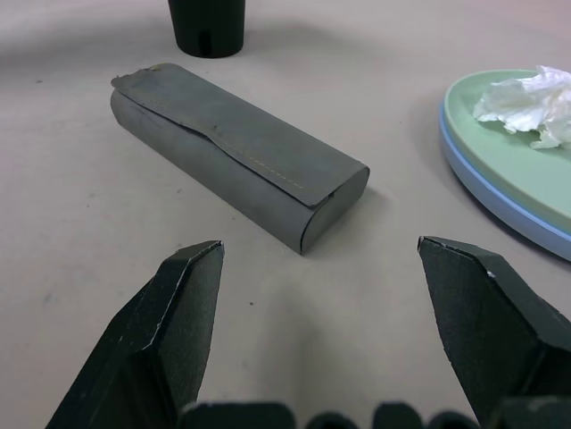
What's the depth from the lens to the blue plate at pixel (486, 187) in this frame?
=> 17.3 centimeters or so.
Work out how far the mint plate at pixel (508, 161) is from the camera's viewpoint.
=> 22.1 centimeters.
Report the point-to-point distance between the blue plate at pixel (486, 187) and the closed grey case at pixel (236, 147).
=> My estimate is 12.4 centimeters.
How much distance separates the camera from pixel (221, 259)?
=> About 10.6 centimeters.
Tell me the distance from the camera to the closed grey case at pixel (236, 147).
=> That's 17.1 centimeters.
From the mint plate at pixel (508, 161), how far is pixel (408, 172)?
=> Roughly 6.8 centimeters in a straight line.
